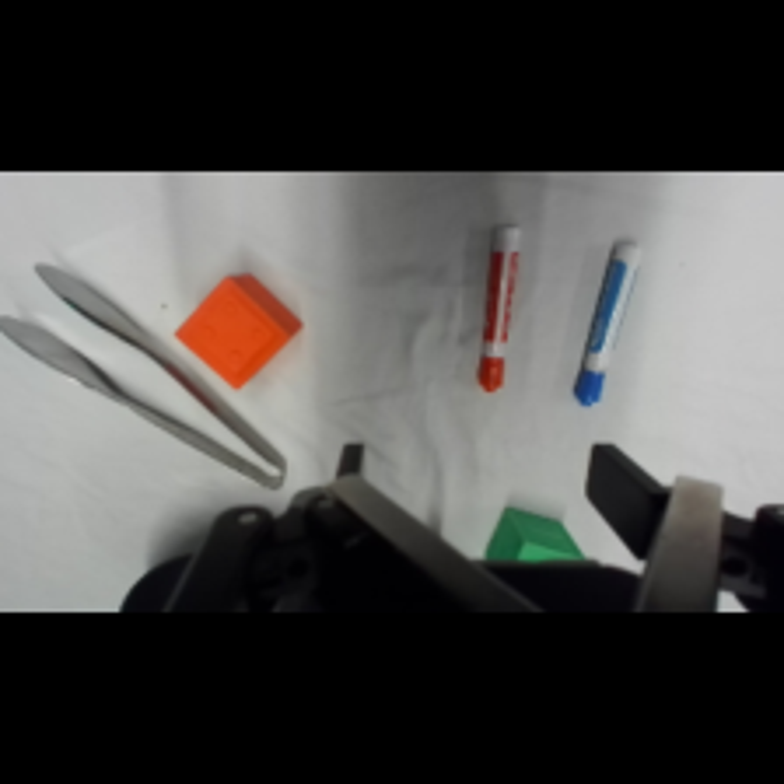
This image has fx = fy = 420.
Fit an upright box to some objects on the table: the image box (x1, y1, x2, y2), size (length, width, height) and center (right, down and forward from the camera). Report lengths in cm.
1. orange cube: [175, 276, 301, 388]; [6.3, 5.7, 5.0]; [-10.7, -4.8, 31.6] cm

